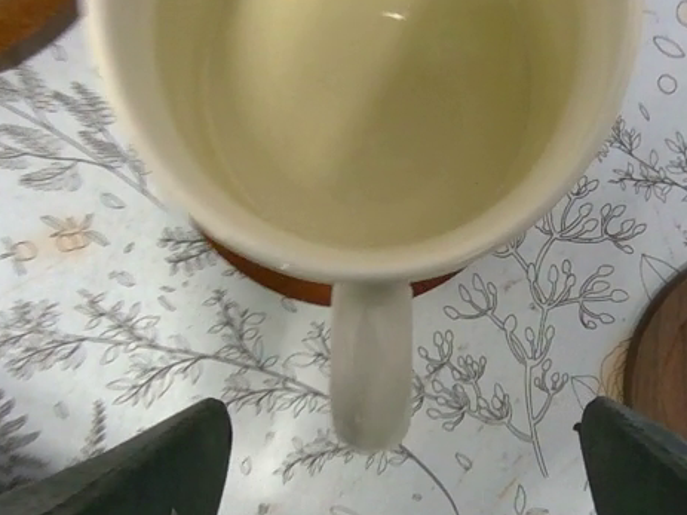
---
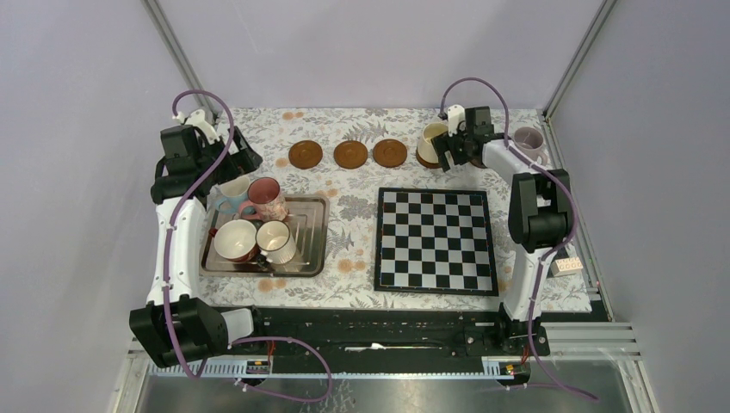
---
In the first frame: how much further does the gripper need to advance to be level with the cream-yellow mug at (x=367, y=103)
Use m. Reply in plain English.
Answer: About 0.088 m.
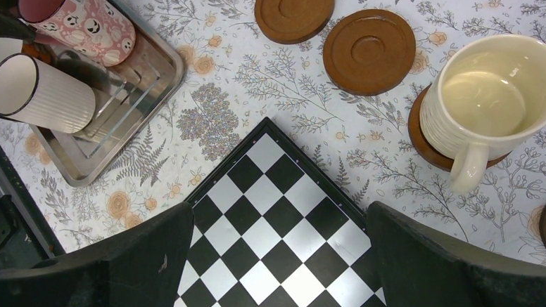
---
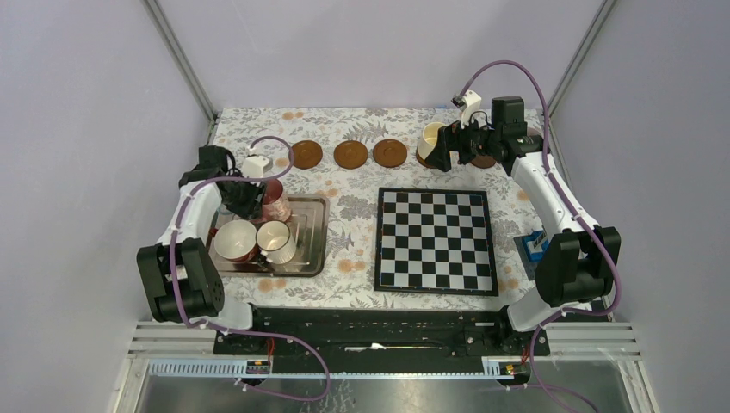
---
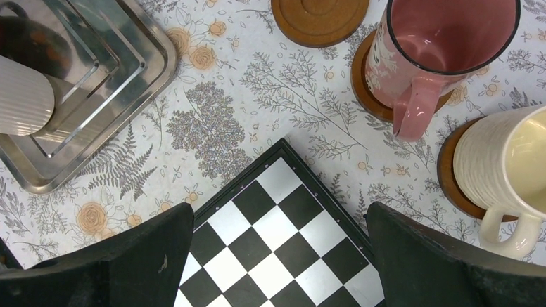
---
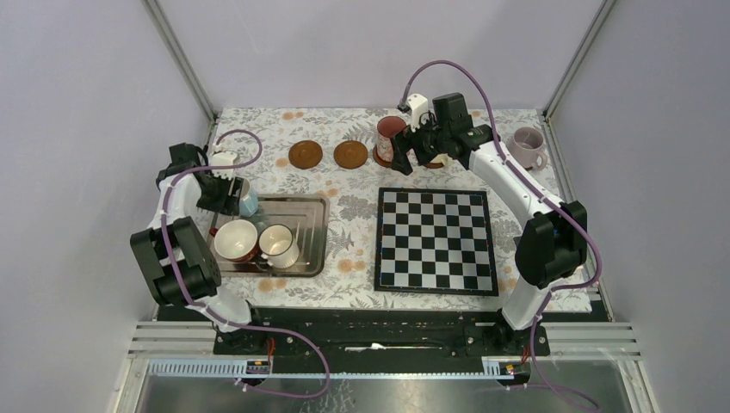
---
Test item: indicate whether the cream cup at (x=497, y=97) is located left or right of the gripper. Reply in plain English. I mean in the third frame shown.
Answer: Right, I think.
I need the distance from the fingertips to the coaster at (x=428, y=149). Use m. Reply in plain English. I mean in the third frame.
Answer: 0.247 m, roughly.
